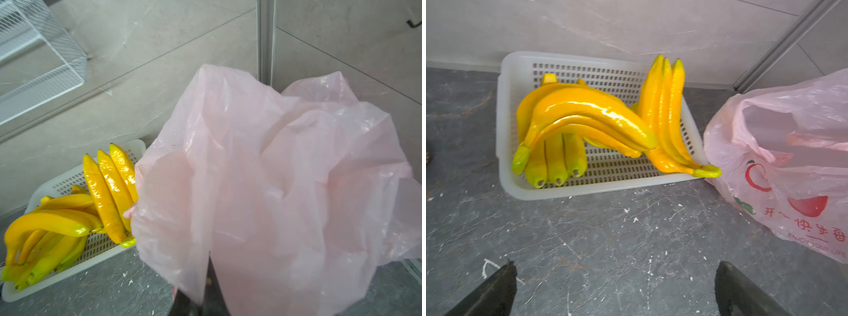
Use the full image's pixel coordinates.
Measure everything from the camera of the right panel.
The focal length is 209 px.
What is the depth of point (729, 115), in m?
0.364
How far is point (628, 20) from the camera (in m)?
0.483
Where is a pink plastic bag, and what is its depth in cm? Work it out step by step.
Position in the image: (823, 174)
Endpoints: (809, 80), (809, 248)
Size in the image = 248 - 80 = 168 px
Actual size ≈ 24.1 cm
Distance = focal length × actual size / size in the image = 209 × 24.1 / 168 = 30.0 cm
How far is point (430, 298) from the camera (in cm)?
27.9
